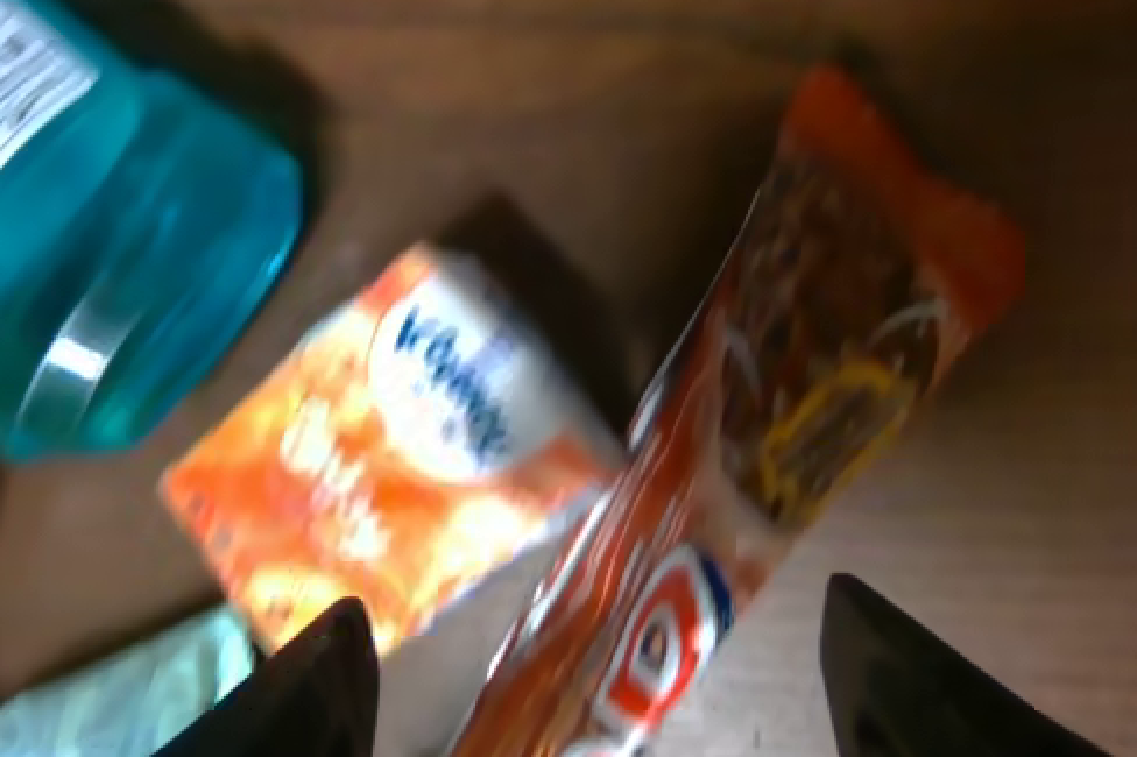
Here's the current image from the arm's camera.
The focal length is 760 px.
To fit around the small orange packet, the fingers should spread 0.05m.
In the real scene, the red-orange snack bar at (777, 432) and the teal bottle at (99, 222) are separated by 0.12m, point to point.
In this image, the depth of the teal bottle is roughly 0.13m.
